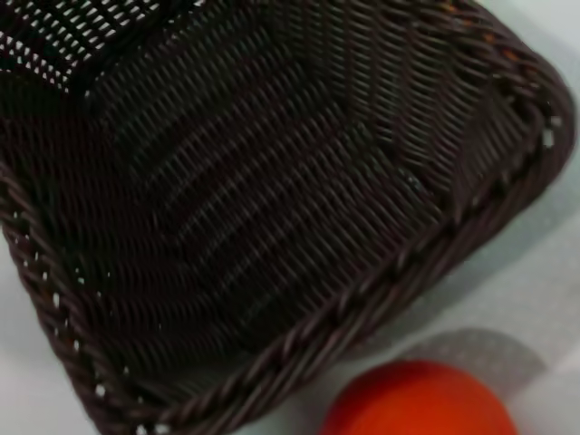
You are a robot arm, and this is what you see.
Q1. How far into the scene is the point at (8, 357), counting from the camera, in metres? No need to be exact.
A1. 0.38

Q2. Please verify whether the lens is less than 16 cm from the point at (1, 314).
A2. no

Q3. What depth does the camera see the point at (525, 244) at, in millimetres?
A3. 317

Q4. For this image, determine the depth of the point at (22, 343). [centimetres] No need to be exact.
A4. 38

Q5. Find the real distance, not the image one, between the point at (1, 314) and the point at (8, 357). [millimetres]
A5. 32

